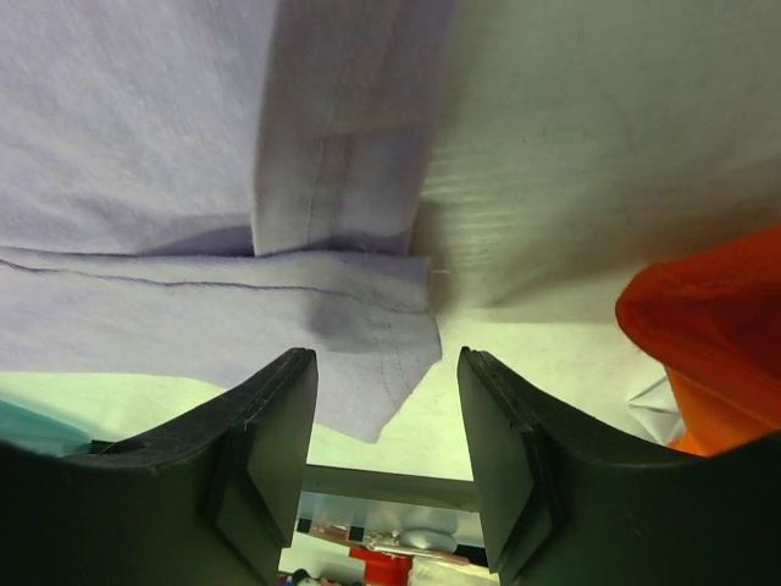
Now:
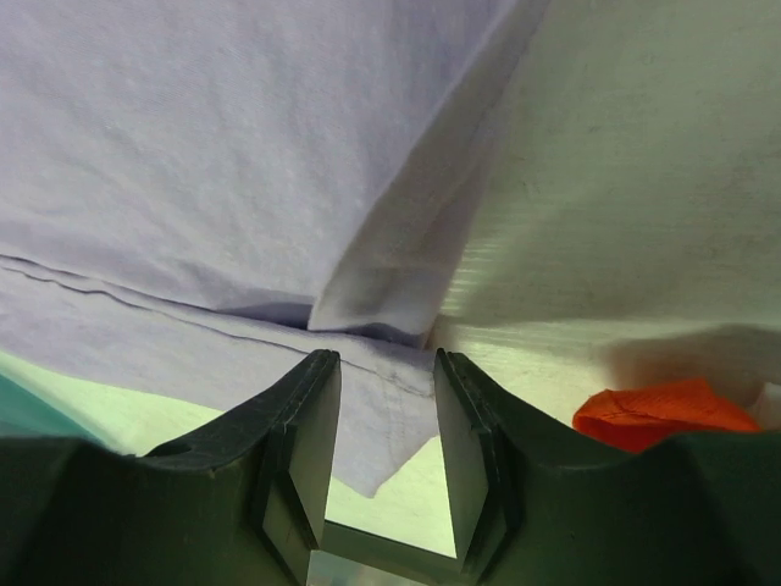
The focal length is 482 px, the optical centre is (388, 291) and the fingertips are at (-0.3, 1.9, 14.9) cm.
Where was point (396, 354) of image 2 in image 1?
[372, 266]
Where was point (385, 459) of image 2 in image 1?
[382, 399]
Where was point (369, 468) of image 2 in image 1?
[366, 412]
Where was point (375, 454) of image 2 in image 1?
[370, 396]
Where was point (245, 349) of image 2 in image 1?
[188, 298]
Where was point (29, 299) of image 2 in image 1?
out of view
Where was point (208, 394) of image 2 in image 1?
[167, 362]
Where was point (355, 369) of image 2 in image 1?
[327, 296]
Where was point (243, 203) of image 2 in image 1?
[119, 85]
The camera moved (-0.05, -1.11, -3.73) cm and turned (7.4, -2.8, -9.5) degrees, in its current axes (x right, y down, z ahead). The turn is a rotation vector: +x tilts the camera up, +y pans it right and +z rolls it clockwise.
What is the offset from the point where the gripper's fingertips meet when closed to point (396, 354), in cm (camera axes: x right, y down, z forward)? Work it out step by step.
Same point in image 1: (372, 266)
Lens distortion: small
With the camera's turn undone = (372, 266) rotated by (-7.4, 2.8, 9.5) degrees = (395, 328)
Parallax in y = 328 - 354 = -26 px
Pixels from centre = 328 - 291 = 37 px
Depth = (focal length * move down - pixels from centre * move ahead) / parallax = (482 * (-1.11) - 37 * (-3.73)) / (-26) = (-535.02 - (-138.01)) / (-26) = -397.01 / (-26) = 15.3 cm
Right of the camera = (x - centre x) * depth / focal length = (396 - 388) * 15.3 / 482 = 0.3 cm
Down from the camera = (y - centre y) * depth / focal length = (354 - 291) * 15.3 / 482 = 2.0 cm
Offset = (right, down, depth) - fingertips = (0.3, 2.0, 15.3) - (-0.3, 1.9, 14.9) = (0.6, 0.1, 0.4) cm
Would the fingertips close on that exact spot? yes
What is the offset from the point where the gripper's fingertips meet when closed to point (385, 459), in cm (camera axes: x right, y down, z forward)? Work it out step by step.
Same point in image 1: (382, 399)
Lens distortion: small
With the camera's turn undone = (382, 399) rotated by (-7.4, 2.8, 9.5) degrees = (382, 466)
Parallax in y = 466 - 459 = 7 px, too small to triangulate
Depth: about 21.3 cm
Right of the camera = (x - centre x) * depth / focal length = (385 - 388) * 21.3 / 482 = -0.1 cm
Down from the camera = (y - centre y) * depth / focal length = (459 - 291) * 21.3 / 482 = 7.4 cm
Offset = (right, down, depth) - fingertips = (-0.1, 7.4, 21.3) - (-0.3, 1.9, 14.9) = (0.2, 5.5, 6.4) cm
Would the fingertips close on that exact spot? no
